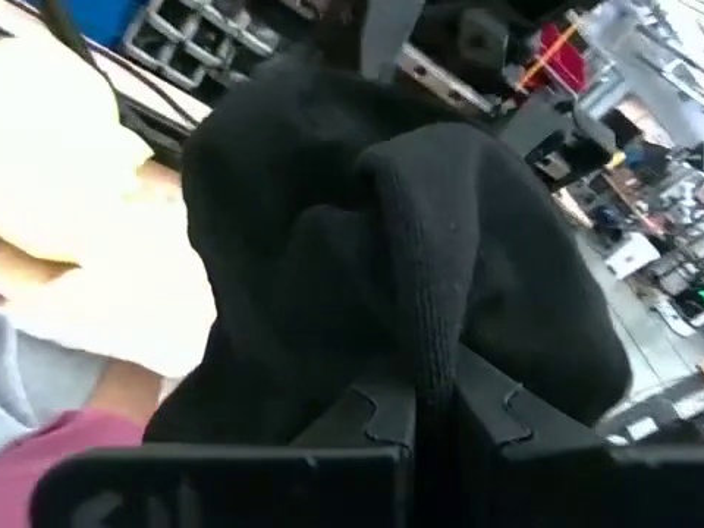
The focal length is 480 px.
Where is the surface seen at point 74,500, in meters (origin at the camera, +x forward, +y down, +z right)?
(0.036, 0.018, -0.021)

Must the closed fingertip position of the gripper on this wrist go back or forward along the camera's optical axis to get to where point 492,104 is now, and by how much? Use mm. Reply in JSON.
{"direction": "forward", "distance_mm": 110}

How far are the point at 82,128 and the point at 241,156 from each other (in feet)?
1.189

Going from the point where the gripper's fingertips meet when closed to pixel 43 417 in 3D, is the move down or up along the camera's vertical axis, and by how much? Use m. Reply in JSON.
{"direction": "down", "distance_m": 0.086}

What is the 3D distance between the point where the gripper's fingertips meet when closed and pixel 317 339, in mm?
23

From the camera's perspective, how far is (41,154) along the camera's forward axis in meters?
0.389

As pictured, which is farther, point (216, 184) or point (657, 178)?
point (657, 178)

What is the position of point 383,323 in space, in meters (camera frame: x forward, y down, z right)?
(0.103, 0.013, 0.007)

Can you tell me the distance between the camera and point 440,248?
9.4cm

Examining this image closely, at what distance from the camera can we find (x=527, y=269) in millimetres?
111

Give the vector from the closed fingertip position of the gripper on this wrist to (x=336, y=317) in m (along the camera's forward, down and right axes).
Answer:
(0.001, -0.006, -0.018)

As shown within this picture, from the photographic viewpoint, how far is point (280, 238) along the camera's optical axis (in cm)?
12.6

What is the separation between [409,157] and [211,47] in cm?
217.2

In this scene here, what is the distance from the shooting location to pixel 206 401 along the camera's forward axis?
0.122 metres

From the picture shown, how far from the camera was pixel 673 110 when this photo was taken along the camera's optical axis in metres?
4.537

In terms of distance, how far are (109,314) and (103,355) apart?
1.52 inches

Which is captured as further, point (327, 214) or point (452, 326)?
point (327, 214)

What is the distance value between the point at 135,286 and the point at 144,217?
10.3 cm

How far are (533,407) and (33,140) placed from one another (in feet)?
1.478

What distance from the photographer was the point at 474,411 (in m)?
0.066

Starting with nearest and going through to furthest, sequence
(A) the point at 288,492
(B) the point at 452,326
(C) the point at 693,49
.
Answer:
(A) the point at 288,492 < (B) the point at 452,326 < (C) the point at 693,49

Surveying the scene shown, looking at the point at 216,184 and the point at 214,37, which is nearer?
the point at 216,184

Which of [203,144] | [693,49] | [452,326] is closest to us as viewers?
[452,326]

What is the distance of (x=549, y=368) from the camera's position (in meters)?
0.106

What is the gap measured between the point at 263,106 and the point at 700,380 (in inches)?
123.83

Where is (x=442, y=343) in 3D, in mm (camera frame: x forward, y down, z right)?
(87, 15, 17)

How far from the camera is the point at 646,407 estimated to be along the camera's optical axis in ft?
8.648
